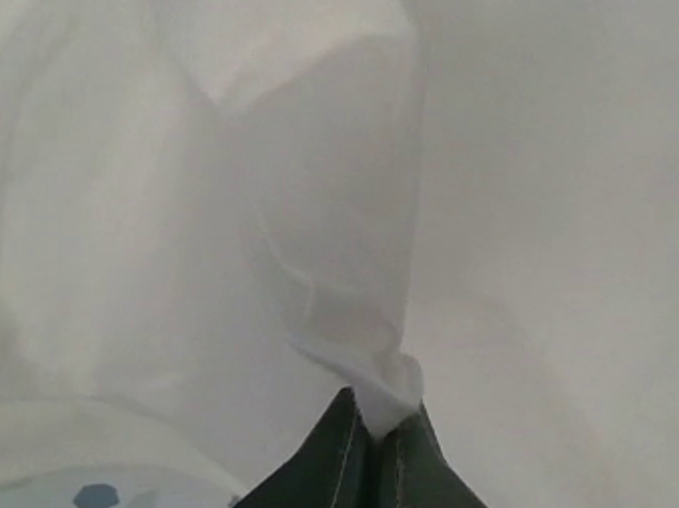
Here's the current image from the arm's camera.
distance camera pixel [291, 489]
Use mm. Pixel [291, 489] sits about 95mm away.
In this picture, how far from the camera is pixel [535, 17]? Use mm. I'd estimate 212mm.
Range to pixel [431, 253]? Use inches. Its depth is about 9.4in.
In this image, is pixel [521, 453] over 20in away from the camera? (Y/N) N
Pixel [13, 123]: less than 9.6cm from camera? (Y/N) N
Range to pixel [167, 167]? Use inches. It's 9.2in away.
